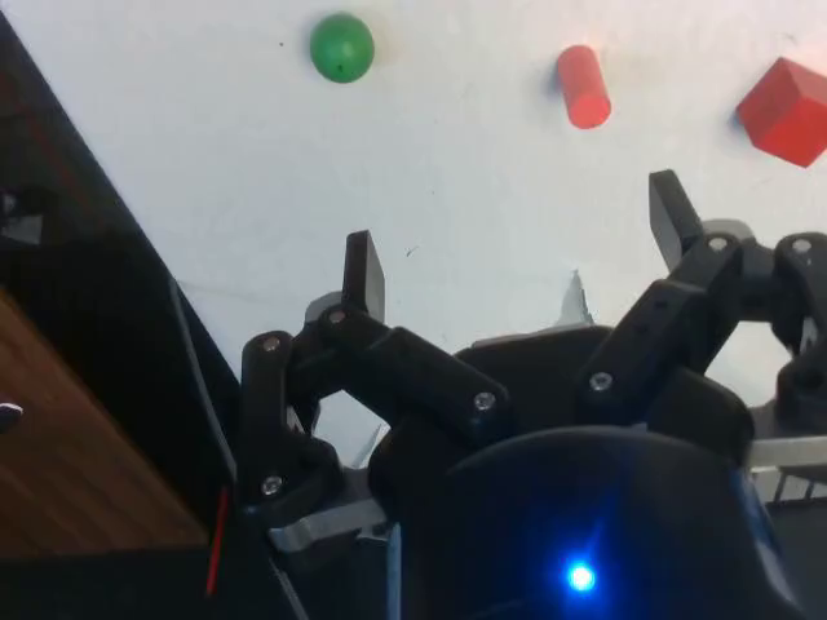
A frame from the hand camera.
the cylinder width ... 28 mm
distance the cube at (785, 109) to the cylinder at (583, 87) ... 145 mm
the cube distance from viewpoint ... 546 mm
